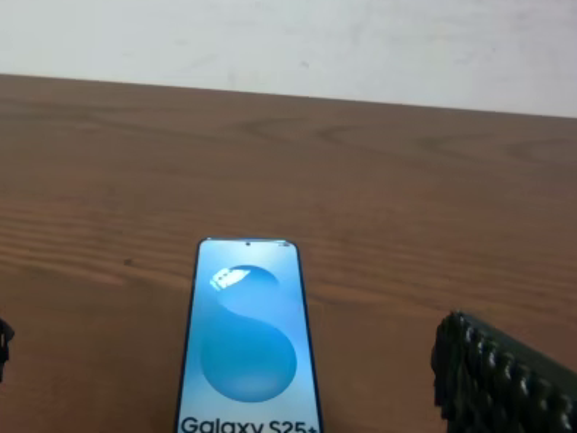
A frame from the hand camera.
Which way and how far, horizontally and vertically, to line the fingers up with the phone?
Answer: right 1.6 centimeters, down 14.1 centimeters
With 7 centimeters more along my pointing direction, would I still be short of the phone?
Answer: yes
